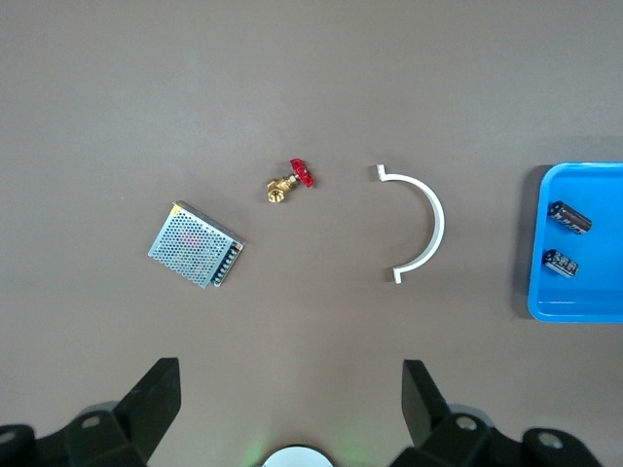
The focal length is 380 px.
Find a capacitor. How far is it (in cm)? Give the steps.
Location: (570, 216)
Edges: (550, 206), (589, 230)
Size in pixels = √((589 − 550)² + (230 − 206)²) = 46 px
Physical size ≈ 7.3 cm
Depth = focal length × physical size ÷ size in pixels = 380 × 7.3 ÷ 46 = 60.3 cm
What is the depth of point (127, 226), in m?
0.645
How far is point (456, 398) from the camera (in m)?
0.694
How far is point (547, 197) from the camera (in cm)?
58.7
